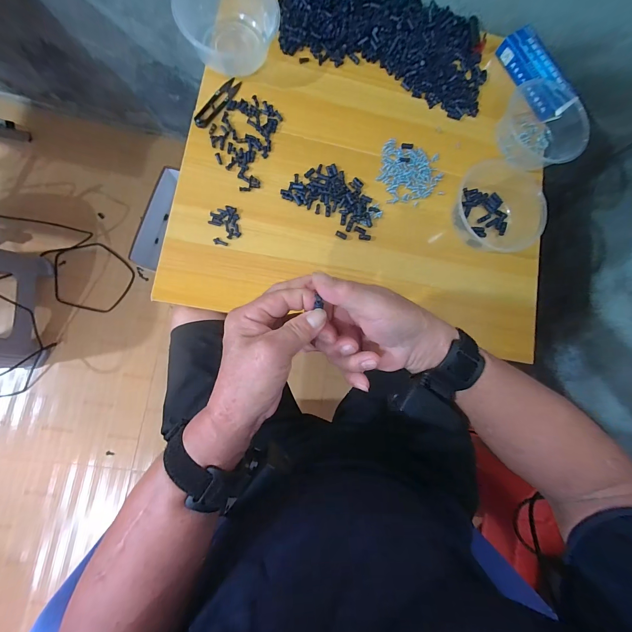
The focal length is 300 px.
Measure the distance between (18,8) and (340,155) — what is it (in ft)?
2.621

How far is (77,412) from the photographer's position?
84.2cm

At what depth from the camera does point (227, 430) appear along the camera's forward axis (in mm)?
231

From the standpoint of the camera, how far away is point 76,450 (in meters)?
0.838

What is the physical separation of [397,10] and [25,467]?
1.344 meters

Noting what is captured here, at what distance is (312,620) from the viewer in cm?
19.3

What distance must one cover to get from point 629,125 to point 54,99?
145.4cm

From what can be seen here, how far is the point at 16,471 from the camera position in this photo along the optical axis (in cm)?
82.4

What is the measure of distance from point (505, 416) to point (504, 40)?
635 mm

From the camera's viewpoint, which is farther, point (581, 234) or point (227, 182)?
point (581, 234)

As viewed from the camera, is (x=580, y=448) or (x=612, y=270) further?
(x=612, y=270)

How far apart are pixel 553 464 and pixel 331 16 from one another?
67.3 centimetres

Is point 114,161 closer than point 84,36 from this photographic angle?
No

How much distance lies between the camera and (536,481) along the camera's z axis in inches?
10.83

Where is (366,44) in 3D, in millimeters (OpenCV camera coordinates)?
(82, -444, 494)

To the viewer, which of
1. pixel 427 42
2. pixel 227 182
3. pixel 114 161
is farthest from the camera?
pixel 114 161

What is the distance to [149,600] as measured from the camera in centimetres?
22.0

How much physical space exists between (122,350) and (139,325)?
83 mm

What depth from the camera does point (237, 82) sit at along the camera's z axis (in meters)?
0.472

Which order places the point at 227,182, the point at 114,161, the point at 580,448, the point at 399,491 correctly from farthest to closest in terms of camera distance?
the point at 114,161 > the point at 227,182 > the point at 399,491 > the point at 580,448

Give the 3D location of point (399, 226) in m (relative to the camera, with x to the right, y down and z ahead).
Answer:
(0.132, -0.141, 0.478)

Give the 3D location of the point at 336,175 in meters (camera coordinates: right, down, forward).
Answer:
(0.033, -0.219, 0.471)

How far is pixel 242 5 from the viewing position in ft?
1.478
